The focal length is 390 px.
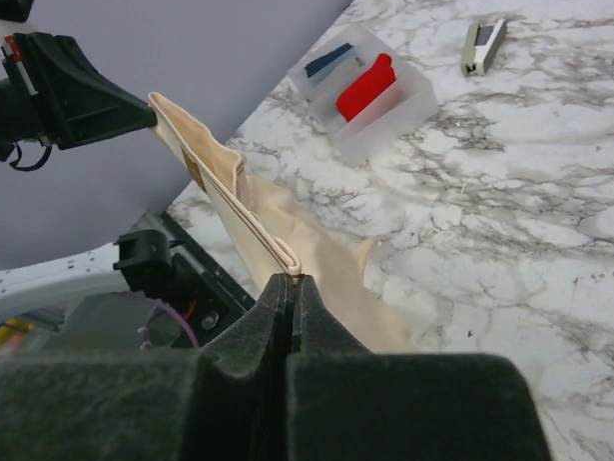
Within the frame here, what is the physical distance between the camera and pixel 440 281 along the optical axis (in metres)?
0.480

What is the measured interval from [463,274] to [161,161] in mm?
669

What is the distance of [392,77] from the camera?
63.8cm

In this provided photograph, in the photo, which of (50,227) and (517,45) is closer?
(517,45)

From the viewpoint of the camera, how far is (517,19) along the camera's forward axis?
25.23 inches

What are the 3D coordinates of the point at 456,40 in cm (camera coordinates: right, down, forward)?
(26.6, -33.7, 68.5)

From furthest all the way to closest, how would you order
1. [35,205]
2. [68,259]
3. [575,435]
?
1. [35,205]
2. [68,259]
3. [575,435]

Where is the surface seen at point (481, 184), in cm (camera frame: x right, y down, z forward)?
(23.5, -6.2, 52.0)

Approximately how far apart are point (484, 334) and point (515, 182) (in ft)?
0.667

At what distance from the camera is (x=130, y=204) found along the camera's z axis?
0.855 metres

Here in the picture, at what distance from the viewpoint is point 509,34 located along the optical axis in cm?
63.2

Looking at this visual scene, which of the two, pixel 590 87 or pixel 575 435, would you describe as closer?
pixel 575 435

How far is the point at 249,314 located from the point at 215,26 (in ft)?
2.798

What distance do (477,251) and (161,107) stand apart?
38.9cm

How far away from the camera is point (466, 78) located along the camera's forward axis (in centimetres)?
62.7

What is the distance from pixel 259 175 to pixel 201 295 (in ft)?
0.828

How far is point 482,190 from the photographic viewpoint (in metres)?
0.514

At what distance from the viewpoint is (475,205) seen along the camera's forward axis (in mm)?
508

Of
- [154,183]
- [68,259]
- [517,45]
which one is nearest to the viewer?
[68,259]

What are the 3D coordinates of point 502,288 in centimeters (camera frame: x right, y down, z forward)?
(22.3, 6.6, 44.1)

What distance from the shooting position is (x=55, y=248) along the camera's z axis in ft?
2.618

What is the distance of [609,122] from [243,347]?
22.82 inches

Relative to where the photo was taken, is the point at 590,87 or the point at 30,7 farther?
the point at 590,87
